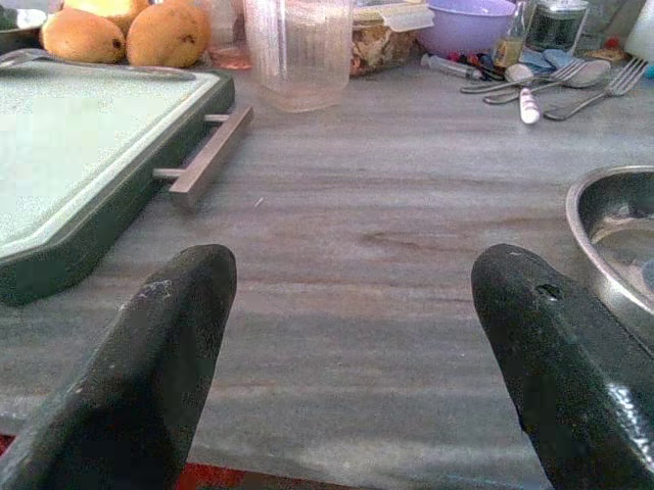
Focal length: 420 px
nearer of the surface at column 508, row 28 and the surface at column 152, row 108: surface at column 152, row 108
further back: the surface at column 279, row 270 or the surface at column 156, row 209: surface at column 156, row 209
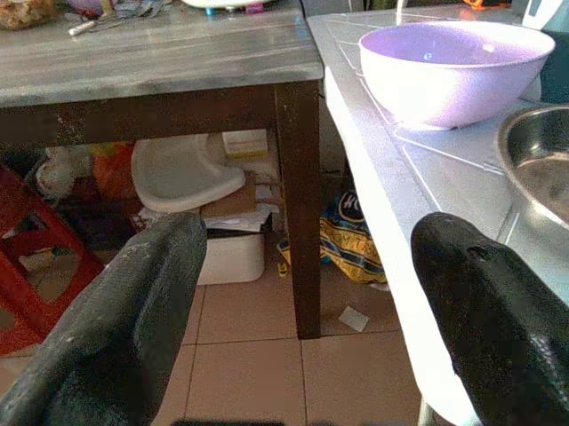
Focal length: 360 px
nearer of the surface at column 411, row 70 and the surface at column 530, row 292: surface at column 530, row 292
further back: the surface at column 476, row 244 or the surface at column 481, row 58: surface at column 481, row 58
